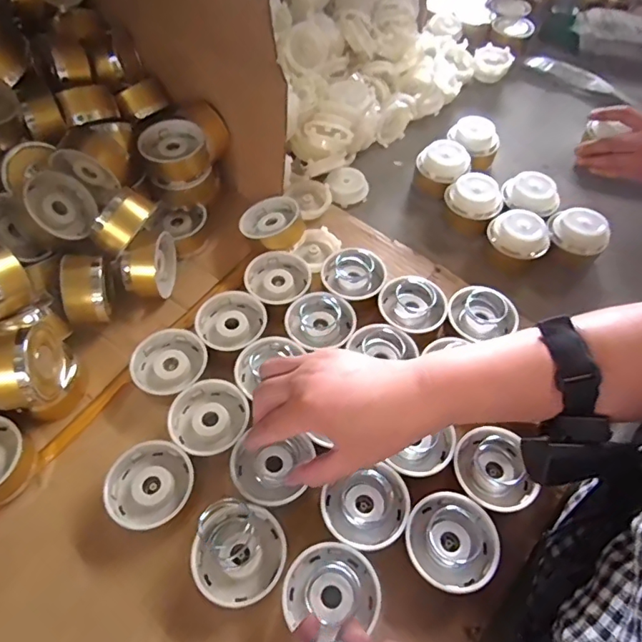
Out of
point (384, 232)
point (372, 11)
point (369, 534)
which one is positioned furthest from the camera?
point (372, 11)

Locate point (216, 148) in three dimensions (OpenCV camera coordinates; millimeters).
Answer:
(-117, -194, 543)

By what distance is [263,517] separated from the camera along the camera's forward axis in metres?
0.365

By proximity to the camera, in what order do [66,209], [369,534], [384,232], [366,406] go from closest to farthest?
1. [366,406]
2. [369,534]
3. [66,209]
4. [384,232]

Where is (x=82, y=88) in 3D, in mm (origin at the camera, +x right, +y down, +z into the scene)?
(-245, -239, 496)

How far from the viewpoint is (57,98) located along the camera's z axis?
0.489 meters

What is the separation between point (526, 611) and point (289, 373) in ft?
0.774

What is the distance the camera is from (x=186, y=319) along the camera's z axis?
1.630 ft

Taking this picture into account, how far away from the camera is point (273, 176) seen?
52.2 centimetres

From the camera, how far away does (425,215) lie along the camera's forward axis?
579 mm

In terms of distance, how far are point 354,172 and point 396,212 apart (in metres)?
0.072

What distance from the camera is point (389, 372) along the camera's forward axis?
0.329 metres

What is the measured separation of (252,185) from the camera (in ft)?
1.791

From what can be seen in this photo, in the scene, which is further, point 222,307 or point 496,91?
point 496,91

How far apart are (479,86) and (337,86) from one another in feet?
0.786

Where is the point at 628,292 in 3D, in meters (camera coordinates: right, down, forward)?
(0.349, -0.033, 0.548)

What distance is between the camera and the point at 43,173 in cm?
44.2

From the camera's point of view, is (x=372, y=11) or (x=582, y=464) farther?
(x=372, y=11)

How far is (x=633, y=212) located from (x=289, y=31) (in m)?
0.462

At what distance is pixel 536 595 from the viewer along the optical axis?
1.116 ft

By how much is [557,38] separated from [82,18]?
0.650m

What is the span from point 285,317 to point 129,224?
0.171 metres

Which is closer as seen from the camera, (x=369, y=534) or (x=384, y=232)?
(x=369, y=534)
